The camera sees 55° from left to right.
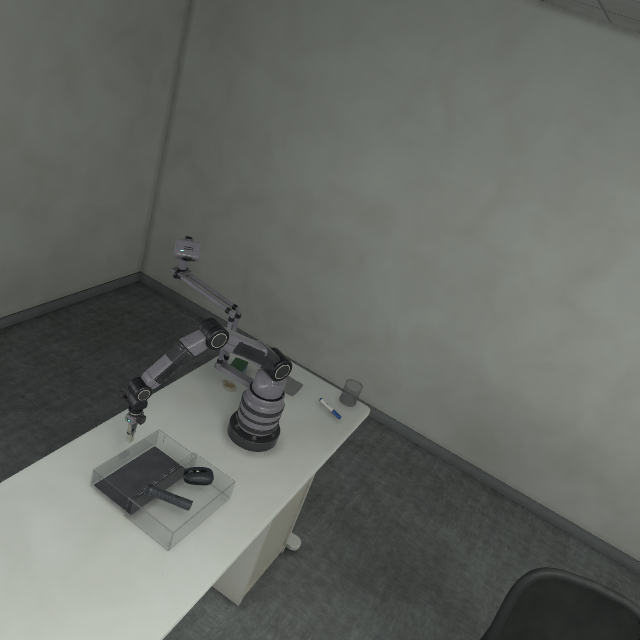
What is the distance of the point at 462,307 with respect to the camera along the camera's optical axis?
3.749m

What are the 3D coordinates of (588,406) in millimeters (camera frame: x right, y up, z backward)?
(1573, -507, -3577)

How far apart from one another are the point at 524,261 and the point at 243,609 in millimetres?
2350

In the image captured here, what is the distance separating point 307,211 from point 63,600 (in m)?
2.892

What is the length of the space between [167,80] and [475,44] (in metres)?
2.061

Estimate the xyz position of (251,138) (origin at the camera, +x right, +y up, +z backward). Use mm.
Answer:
(-456, 1209, -4068)

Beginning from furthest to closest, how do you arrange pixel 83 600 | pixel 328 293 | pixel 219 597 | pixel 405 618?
pixel 328 293 > pixel 405 618 > pixel 219 597 > pixel 83 600

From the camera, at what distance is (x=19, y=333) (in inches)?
153.63

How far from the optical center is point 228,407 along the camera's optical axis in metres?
2.503

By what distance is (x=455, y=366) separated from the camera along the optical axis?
388.9cm

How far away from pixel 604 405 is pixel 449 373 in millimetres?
915

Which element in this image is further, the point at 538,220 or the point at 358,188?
the point at 358,188

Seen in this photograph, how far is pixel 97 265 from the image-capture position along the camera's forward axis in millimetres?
4416

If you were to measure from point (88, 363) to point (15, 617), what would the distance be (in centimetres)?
246.2

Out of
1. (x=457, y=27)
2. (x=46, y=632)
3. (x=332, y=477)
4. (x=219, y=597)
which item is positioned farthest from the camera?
(x=332, y=477)

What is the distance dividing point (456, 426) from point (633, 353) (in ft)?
3.845

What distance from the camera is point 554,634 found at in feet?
6.693

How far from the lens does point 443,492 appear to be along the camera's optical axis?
12.585 ft

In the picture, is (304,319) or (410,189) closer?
(410,189)

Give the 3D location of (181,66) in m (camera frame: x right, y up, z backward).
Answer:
(-0.941, 1.722, -4.148)

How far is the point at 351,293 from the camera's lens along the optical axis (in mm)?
4076

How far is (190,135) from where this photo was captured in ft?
14.057

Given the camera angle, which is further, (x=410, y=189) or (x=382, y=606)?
(x=410, y=189)
